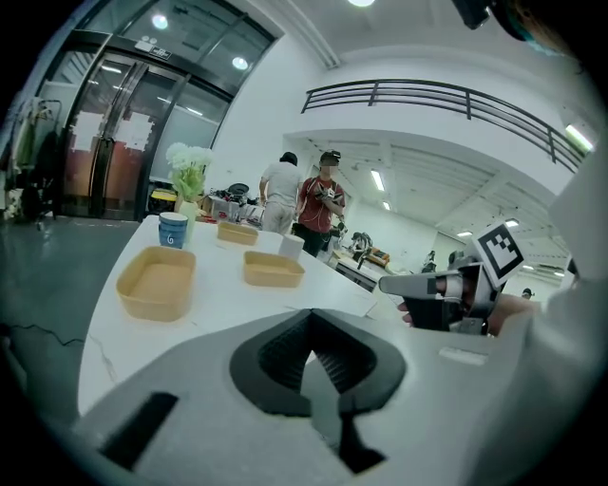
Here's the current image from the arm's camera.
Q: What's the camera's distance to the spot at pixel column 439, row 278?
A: 0.138 m
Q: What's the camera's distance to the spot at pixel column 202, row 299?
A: 0.218 m
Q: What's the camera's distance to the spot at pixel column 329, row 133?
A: 2.199 m
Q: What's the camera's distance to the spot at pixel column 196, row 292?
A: 0.223 m
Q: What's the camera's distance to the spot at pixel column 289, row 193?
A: 1.701 m
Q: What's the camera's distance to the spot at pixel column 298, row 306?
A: 0.312 m
